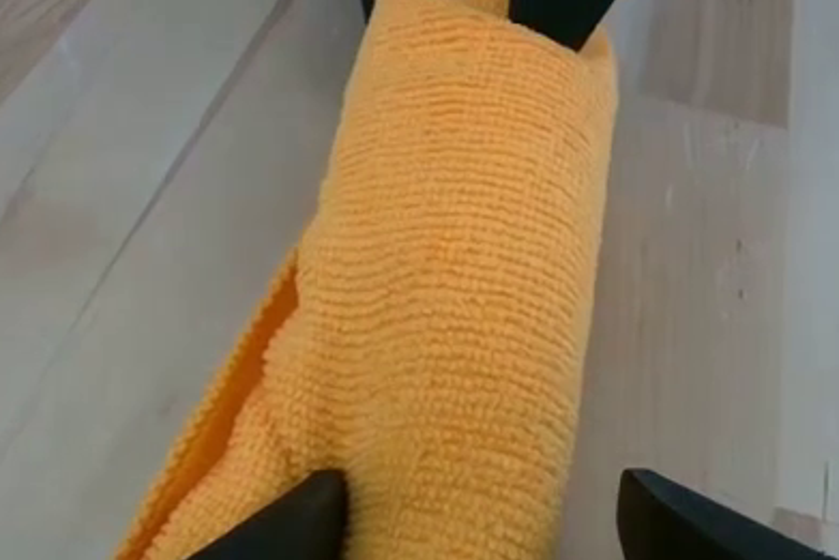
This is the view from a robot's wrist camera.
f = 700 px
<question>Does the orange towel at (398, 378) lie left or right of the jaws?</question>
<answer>left</answer>
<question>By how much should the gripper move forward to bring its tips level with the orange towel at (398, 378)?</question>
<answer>The orange towel at (398, 378) is 0.2 inches ahead.</answer>
